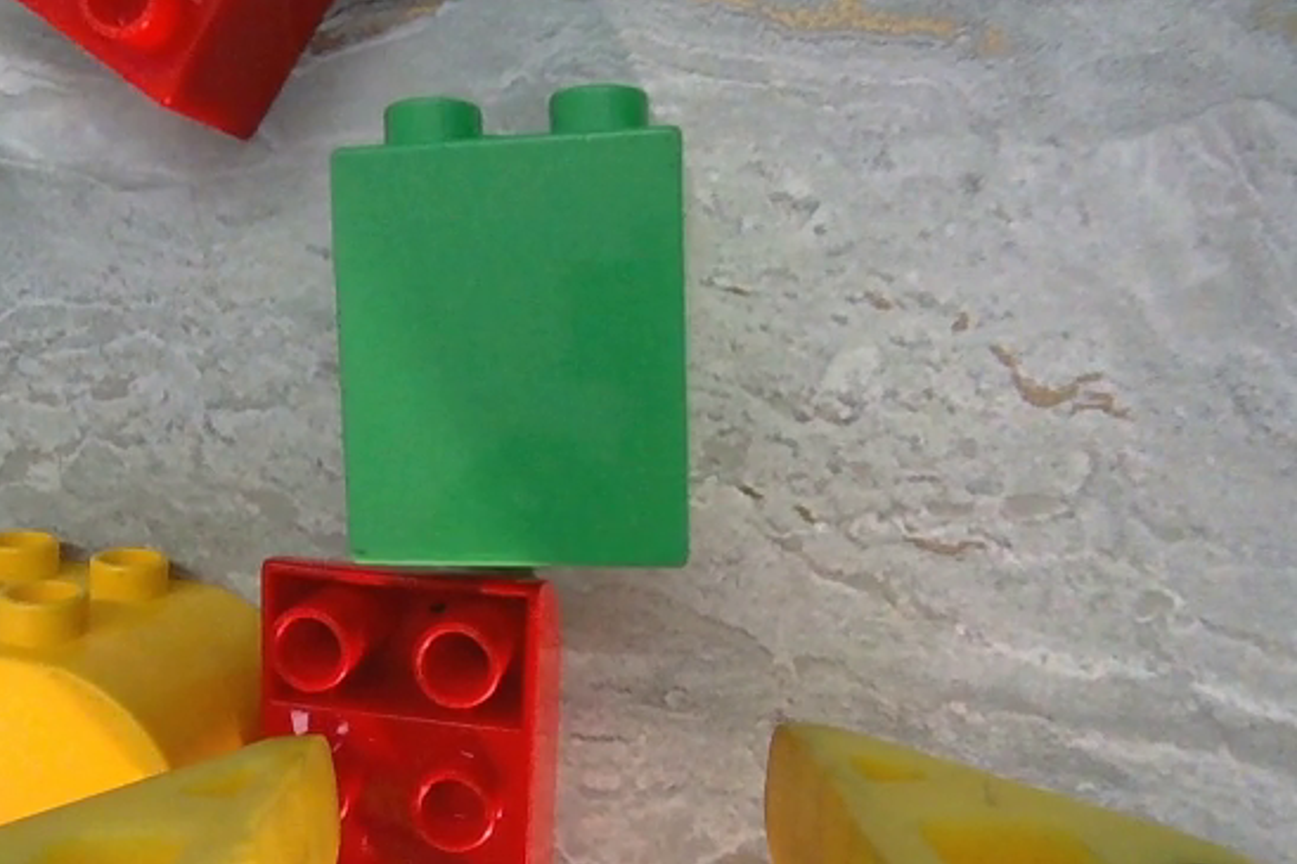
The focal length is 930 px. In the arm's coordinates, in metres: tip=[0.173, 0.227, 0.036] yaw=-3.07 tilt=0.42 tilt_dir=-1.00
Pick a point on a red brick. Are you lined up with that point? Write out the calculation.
Red brick: at (413, 761)
Spot straight below the gripper: (579, 720)
Error right in the picture: about -0.017 m
Error up in the picture: about -0.002 m
Picture right, in the arm's axes = (cos(yaw), sin(yaw)) = (cos(-3.07), sin(-3.07)) = (-0.997, -0.072)
Picture up, in the arm's axes = (-sin(yaw), cos(yaw)) = (0.072, -0.997)
Move = error right * picture right + error up * picture up = -0.017 * (-0.997, -0.072) + (-0.002) * (0.072, -0.997) = (0.017, 0.003) m
Goal = tip + move = (0.173, 0.227) + (0.017, 0.003) = (0.190, 0.230) m
Length of the move = sqrt(0.017^2 + 0.003^2) = 0.017 m
Lined up (within 0.02 m)? 0.017 < 0.02, so yes
